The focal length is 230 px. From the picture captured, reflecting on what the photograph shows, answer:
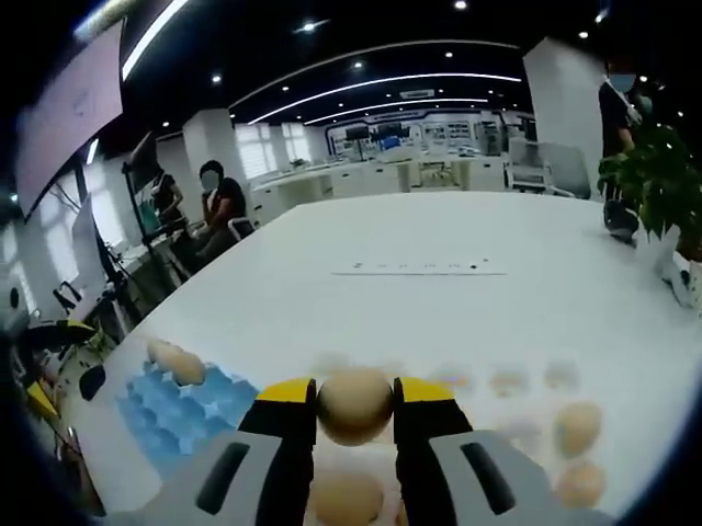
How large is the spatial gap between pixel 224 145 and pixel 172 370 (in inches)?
180.30

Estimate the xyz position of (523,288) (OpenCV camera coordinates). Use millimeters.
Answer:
(244, 25, 270)

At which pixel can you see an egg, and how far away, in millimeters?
[354, 404], 86 millimeters

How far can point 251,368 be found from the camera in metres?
0.24

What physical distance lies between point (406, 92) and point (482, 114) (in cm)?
208.5

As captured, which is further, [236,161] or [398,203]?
[236,161]

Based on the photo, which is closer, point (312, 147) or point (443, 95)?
point (443, 95)

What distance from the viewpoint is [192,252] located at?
163.6 centimetres

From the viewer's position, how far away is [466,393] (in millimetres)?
159

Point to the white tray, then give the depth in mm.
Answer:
[516, 438], 109 mm

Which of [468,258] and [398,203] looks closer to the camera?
[468,258]

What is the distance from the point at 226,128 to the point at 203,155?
757 millimetres

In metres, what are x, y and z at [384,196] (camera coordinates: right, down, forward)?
(0.118, -0.299, 0.888)

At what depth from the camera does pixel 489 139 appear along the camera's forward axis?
2.30 m

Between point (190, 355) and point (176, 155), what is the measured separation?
16.956ft

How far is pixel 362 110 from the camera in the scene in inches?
202.59

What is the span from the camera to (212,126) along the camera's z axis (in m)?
2.96

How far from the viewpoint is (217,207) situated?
1.72 metres

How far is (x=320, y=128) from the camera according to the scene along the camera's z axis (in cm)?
554.7
